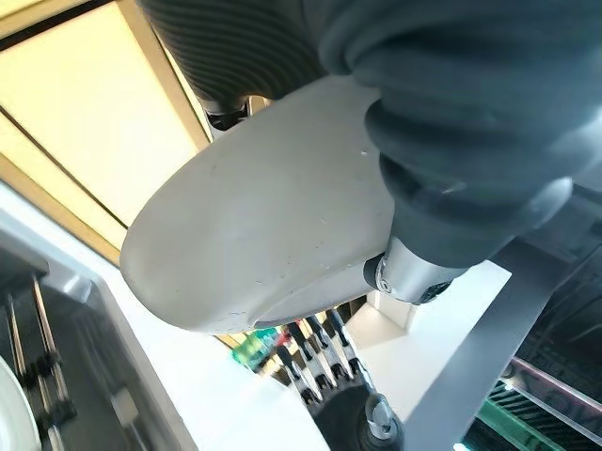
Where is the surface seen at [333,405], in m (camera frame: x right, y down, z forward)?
(0.027, 0.166, 0.302)

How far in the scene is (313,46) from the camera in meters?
0.067

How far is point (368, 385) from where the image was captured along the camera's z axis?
30.0 cm

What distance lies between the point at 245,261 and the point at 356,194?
0.136 feet

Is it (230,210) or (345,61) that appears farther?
(230,210)

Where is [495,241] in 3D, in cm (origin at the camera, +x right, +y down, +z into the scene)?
(5.0, 0.0, 7.8)

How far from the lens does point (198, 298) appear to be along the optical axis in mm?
111

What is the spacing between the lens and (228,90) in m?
0.097

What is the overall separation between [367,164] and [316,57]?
3.0cm

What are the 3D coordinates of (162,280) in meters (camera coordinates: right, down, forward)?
(-0.051, 0.013, 0.104)

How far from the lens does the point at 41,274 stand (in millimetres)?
431

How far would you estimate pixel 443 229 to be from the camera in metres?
0.075

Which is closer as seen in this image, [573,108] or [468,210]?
[573,108]

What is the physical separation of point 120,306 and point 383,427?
1.418ft

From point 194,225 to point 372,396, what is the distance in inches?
10.75

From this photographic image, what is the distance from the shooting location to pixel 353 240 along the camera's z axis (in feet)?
0.303

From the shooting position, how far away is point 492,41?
0.044 metres

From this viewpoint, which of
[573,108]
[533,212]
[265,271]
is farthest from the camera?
[265,271]

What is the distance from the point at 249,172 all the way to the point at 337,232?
3.1 cm

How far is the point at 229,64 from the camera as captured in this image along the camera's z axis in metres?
0.086

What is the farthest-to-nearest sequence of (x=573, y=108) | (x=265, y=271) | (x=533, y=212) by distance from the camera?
(x=265, y=271) > (x=533, y=212) > (x=573, y=108)

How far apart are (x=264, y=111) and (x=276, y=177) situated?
17mm

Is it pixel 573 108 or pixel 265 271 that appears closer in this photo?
pixel 573 108
